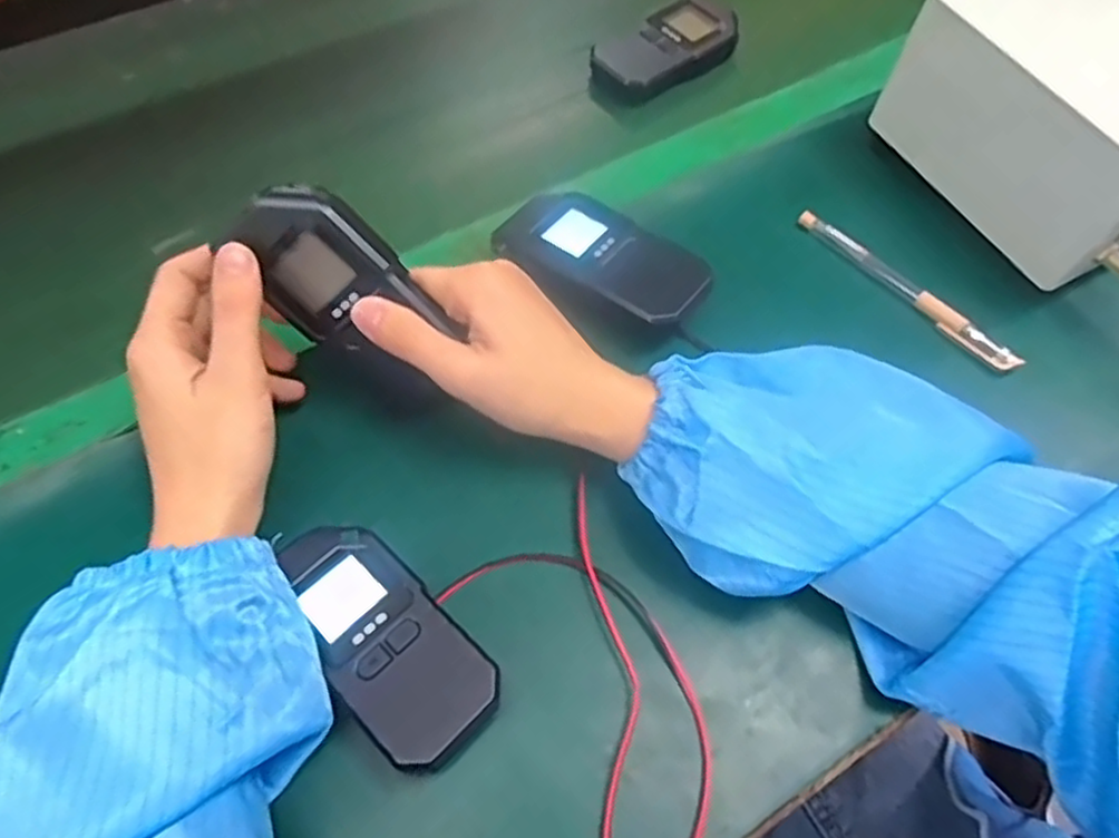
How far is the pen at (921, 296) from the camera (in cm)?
45.9
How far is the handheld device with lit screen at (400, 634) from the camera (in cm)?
33.4
